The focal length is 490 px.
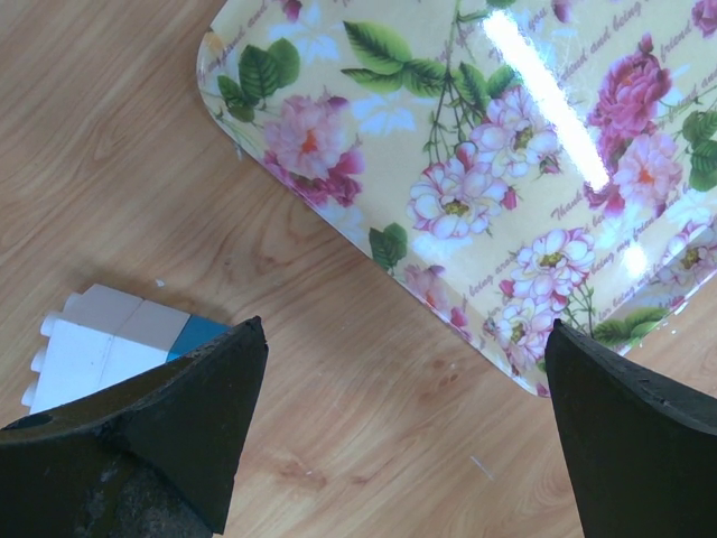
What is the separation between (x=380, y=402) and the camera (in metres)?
0.235

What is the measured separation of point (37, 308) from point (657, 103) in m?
0.265

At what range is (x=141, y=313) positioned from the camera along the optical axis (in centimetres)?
20.0

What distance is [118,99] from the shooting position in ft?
0.597

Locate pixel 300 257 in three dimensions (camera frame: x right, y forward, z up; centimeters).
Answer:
(-2.4, 20.7, 0.5)

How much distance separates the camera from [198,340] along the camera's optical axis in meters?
0.198

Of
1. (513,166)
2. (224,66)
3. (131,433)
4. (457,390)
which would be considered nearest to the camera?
(131,433)

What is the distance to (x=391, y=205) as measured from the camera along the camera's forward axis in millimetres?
197

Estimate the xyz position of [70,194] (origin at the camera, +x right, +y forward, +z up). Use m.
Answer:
(-0.108, 0.193, 0.028)

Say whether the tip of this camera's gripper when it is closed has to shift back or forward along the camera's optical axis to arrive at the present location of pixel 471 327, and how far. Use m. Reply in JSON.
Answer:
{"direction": "forward", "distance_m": 0.059}

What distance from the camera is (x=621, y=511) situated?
89mm

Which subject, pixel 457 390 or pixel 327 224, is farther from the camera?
pixel 457 390

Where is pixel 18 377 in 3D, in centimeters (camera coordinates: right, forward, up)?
(-14.4, 22.0, -4.6)

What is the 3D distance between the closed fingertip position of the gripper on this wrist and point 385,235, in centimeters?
6.0

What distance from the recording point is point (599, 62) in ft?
0.584

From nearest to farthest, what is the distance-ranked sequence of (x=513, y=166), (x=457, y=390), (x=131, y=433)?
(x=131, y=433), (x=513, y=166), (x=457, y=390)

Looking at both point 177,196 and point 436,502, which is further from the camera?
point 436,502

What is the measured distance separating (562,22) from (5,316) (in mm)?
247

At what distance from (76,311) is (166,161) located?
0.063 m

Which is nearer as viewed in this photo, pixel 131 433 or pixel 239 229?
pixel 131 433

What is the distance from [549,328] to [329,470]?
0.131 m

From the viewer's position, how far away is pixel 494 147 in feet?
0.621

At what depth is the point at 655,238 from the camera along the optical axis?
0.680 feet

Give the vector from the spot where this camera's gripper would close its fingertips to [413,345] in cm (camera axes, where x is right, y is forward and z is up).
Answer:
(1.2, 7.7, -1.7)

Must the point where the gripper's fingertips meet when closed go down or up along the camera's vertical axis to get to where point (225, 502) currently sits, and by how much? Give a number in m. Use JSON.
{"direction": "down", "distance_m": 0.038}

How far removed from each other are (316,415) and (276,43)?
162 mm

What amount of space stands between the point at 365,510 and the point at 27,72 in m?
0.244
